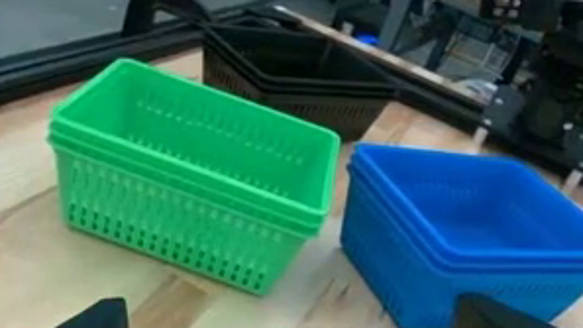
Q: For this image, determine the depth of the green basket seen at 197,171.
A: 32.3 centimetres or so.
Q: Based on this photo, what's the distance between the green basket seen at 197,171 and the blue basket seen at 415,287?
A: ~14.4 centimetres
Q: Find the true width of the green basket seen at 197,171.
A: Close to 14.8 centimetres.
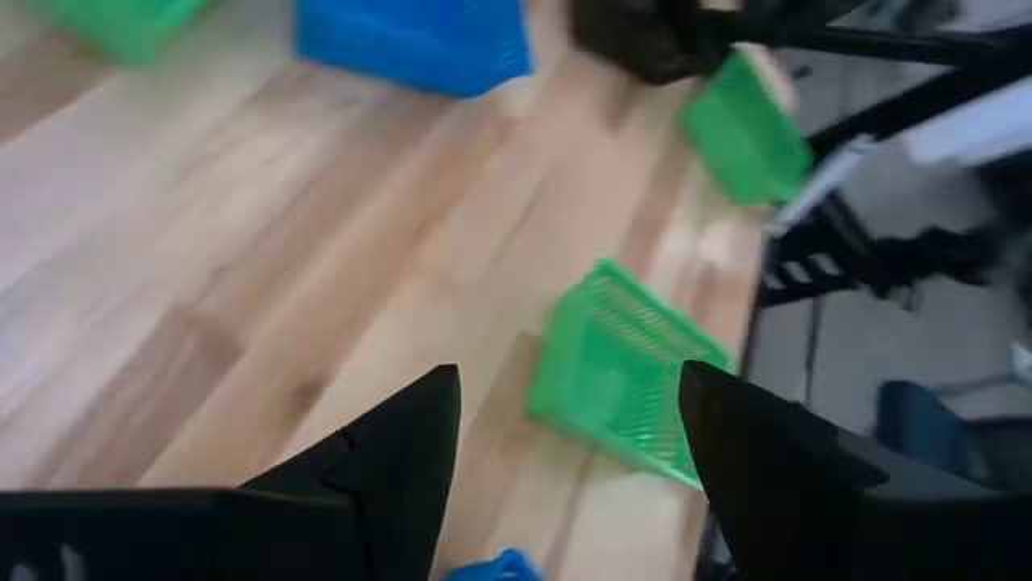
Q: For this image, determine the depth of the green basket seen at 750,144.
A: 56.7 centimetres or so.
Q: Based on this photo, what's the distance between the green basket seen at 750,144 and the blue basket seen at 442,45?
A: ~38.7 centimetres
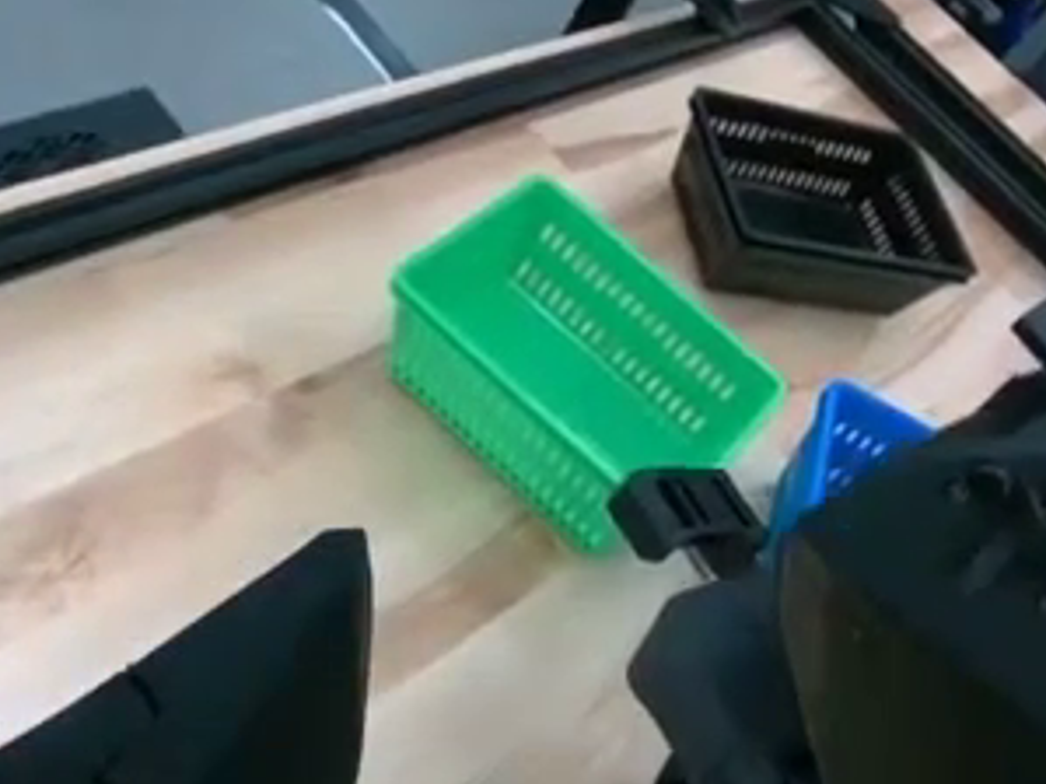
Q: For this image, determine the depth of the black basket seen at 816,211.
A: 68.9 centimetres or so.
Q: Based on this photo, what's the distance between the blue basket seen at 862,428 and the black basket seen at 816,211?
A: ~20.6 centimetres
